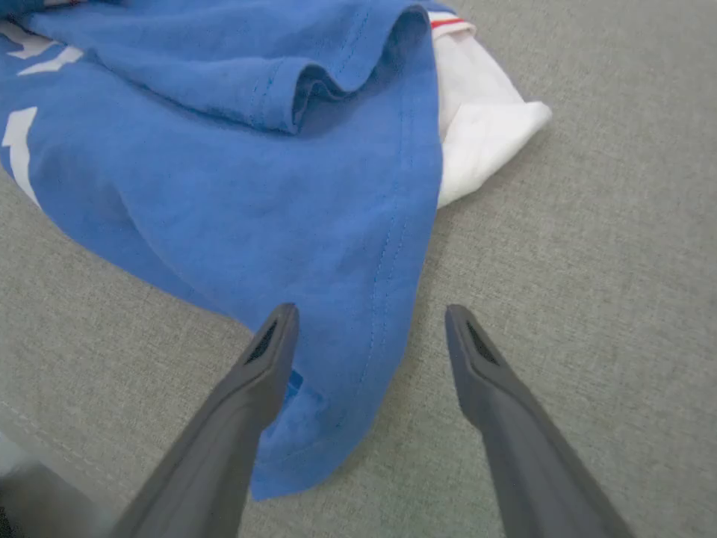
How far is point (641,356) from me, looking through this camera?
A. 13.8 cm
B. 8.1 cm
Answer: A.
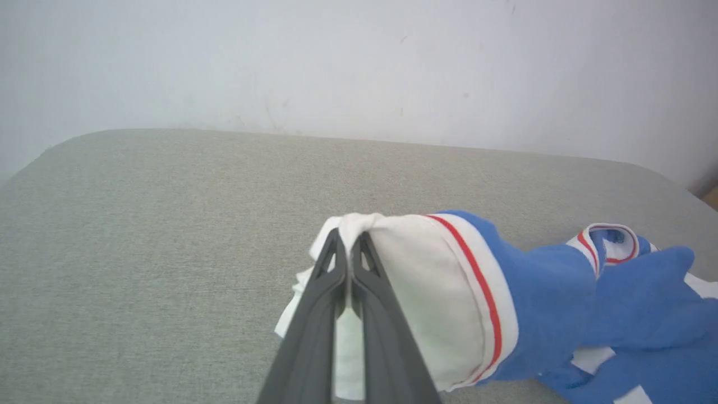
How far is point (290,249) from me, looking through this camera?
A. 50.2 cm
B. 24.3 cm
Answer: B.
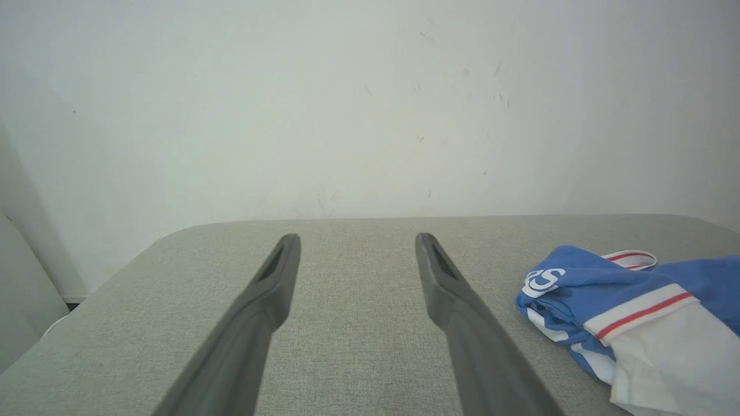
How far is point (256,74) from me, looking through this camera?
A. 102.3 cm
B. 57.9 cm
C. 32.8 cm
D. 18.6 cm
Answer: B.
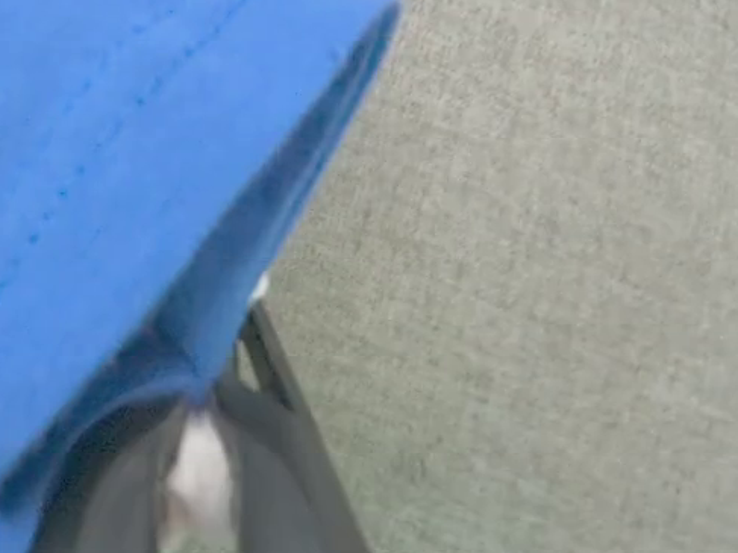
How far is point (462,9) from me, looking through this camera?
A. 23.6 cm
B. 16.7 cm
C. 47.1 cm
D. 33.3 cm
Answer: B.
